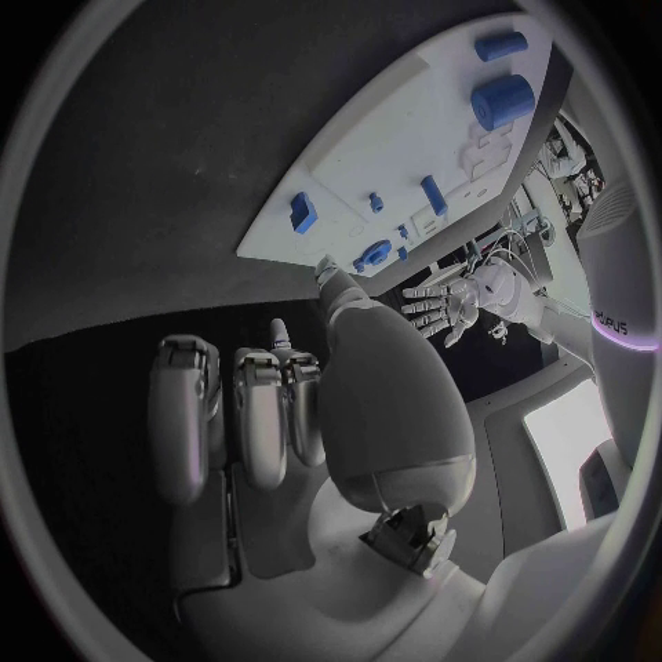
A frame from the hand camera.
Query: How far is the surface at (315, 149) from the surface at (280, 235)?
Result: 9.1 cm.
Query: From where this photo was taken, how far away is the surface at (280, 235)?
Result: 19.0 cm.
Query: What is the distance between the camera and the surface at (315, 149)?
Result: 11.3 cm.
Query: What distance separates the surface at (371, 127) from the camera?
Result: 9.7 cm.
